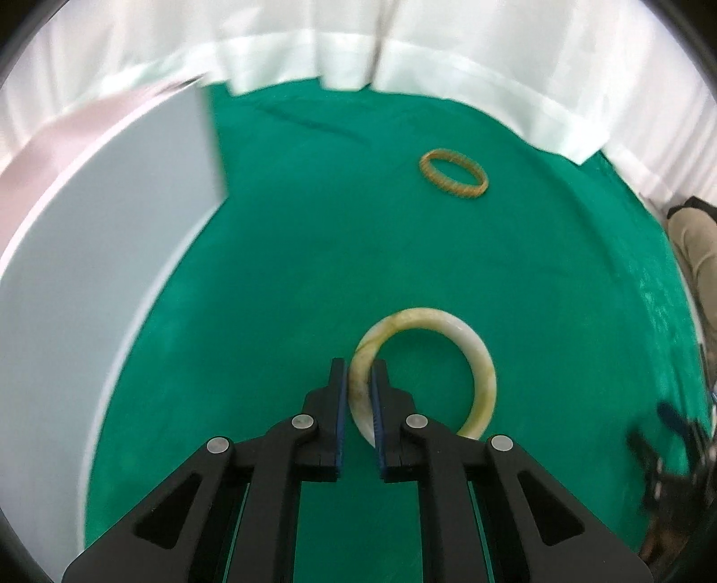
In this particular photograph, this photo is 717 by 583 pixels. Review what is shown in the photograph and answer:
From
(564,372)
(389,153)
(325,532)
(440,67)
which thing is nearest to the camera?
(325,532)

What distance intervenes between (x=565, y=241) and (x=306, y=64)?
42.3cm

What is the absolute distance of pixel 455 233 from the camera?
0.189 m

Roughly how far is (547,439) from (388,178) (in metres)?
0.222

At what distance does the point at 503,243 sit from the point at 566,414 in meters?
0.134

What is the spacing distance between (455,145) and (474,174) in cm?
5.9

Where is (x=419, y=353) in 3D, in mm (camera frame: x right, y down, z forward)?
(33, 30, 141)

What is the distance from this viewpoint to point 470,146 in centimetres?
26.5

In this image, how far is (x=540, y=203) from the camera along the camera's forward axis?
0.229m

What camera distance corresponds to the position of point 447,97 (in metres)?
0.341

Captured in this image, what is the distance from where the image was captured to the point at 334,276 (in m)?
0.158

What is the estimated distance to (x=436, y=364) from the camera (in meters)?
0.139

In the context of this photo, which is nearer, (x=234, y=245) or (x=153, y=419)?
(x=153, y=419)

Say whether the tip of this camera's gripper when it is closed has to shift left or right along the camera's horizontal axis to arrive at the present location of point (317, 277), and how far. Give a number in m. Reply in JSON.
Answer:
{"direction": "left", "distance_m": 0.022}

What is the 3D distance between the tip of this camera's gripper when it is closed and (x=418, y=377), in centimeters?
3.3

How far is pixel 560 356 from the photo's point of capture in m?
0.147

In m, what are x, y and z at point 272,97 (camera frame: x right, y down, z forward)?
(-0.111, -0.262, 0.284)

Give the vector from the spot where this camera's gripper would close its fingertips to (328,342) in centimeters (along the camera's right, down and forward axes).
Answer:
(-1.4, -1.2, 0.7)

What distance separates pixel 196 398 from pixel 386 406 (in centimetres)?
9.3

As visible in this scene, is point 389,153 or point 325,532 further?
point 389,153

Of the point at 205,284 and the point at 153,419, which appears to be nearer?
the point at 153,419

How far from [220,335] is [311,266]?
6.5cm

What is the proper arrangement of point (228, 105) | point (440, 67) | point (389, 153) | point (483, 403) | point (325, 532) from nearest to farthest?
point (325, 532), point (483, 403), point (389, 153), point (228, 105), point (440, 67)

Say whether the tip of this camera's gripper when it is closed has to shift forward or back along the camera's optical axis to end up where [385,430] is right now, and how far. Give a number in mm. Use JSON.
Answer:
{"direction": "back", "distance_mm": 54}

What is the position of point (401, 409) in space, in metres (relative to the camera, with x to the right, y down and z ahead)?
(0.015, 0.038, 0.087)

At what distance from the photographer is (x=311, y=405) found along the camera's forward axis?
0.090m

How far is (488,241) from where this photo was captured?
0.623ft
